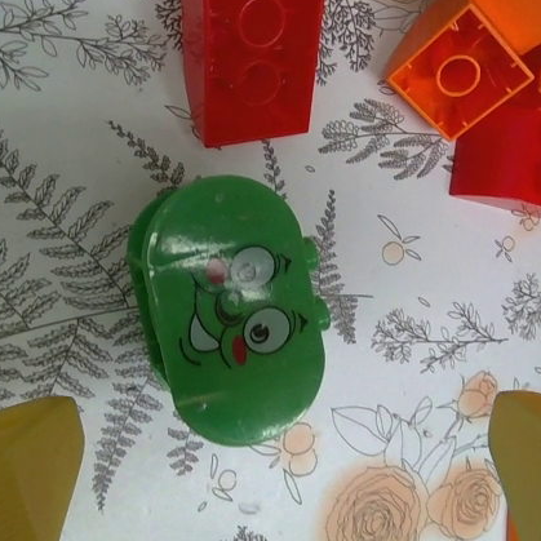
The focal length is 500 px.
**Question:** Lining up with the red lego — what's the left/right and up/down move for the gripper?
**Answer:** In the plane perpendicular to the gripper's axis, the tool must move to align with the red lego by 0.8 cm left and 6.2 cm up.

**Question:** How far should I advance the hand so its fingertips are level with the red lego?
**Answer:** Looking down the gripper's axis, the fingertips are behind the red lego by 6.5 cm.

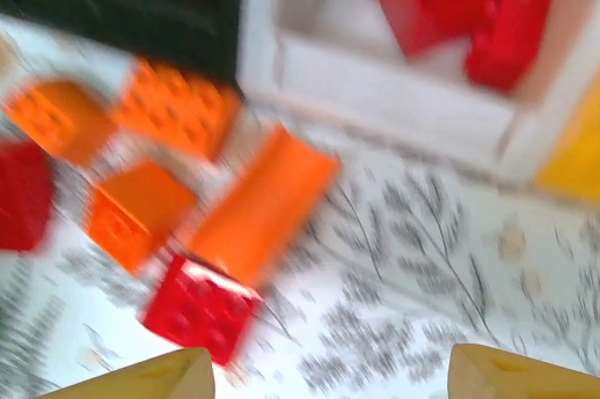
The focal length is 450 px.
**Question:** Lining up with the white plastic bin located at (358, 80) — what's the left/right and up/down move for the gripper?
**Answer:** In the plane perpendicular to the gripper's axis, the tool must move to align with the white plastic bin located at (358, 80) by 1.2 cm right and 3.9 cm up.

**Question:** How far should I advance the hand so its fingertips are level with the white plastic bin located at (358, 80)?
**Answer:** Looking down the gripper's axis, the fingertips are behind the white plastic bin located at (358, 80) by 10.3 cm.

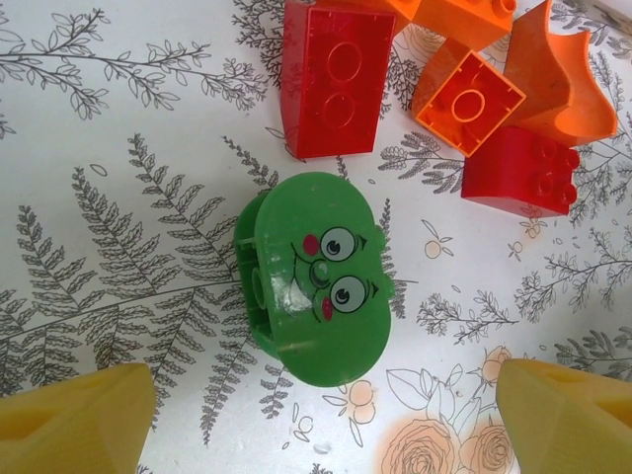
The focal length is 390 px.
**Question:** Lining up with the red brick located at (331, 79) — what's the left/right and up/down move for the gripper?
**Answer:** In the plane perpendicular to the gripper's axis, the tool must move to align with the red brick located at (331, 79) by 0.2 cm right and 6.3 cm up.

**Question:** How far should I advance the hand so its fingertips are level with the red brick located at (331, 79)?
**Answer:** Looking down the gripper's axis, the fingertips are behind the red brick located at (331, 79) by 6.8 cm.

